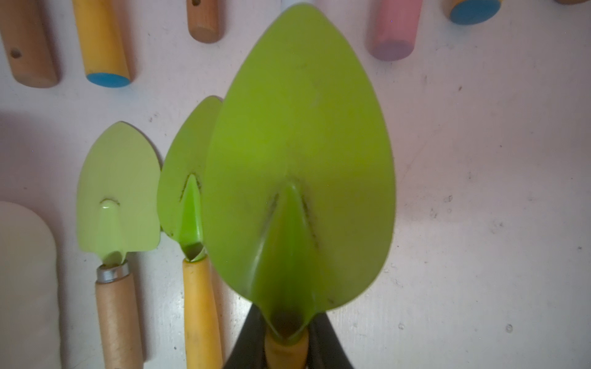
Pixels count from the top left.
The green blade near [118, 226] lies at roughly 15.5 centimetres from the camera.
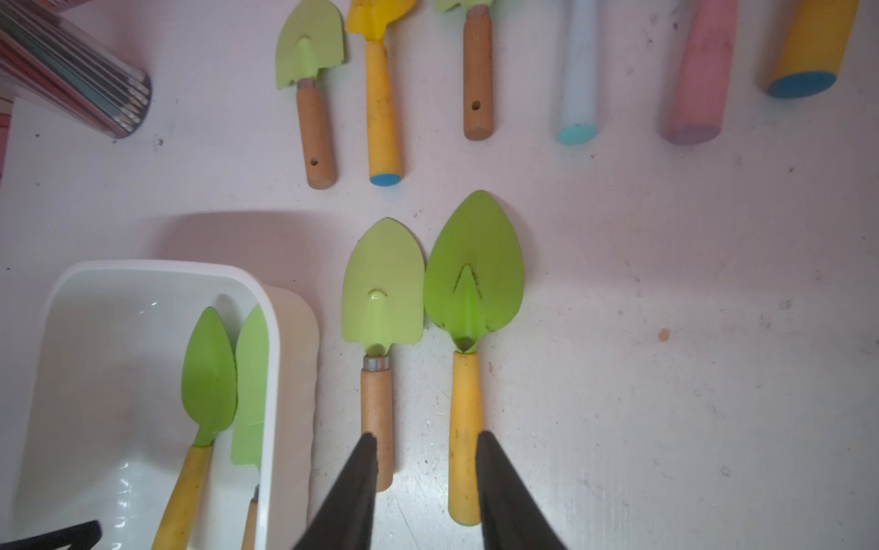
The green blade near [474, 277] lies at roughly 20.9 centimetres from the camera.
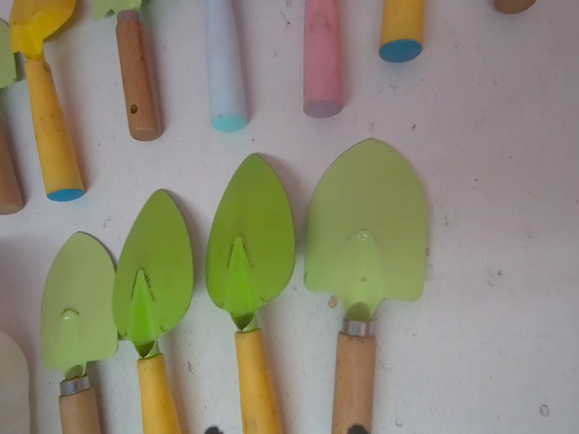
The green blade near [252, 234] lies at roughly 22.0 centimetres from the camera.
